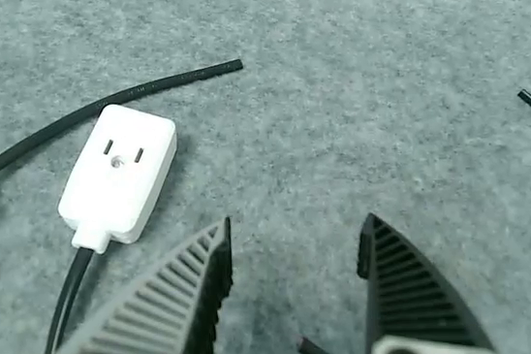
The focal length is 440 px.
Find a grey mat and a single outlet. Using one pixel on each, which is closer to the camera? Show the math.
Grey mat: at (405, 68), depth: about 24.0 cm
Single outlet: at (117, 176), depth: about 15.9 cm
Compare the depths: 15.9 < 24.0
Closer: single outlet
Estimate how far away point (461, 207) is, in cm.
20.1
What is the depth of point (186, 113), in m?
0.201
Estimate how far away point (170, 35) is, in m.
0.223
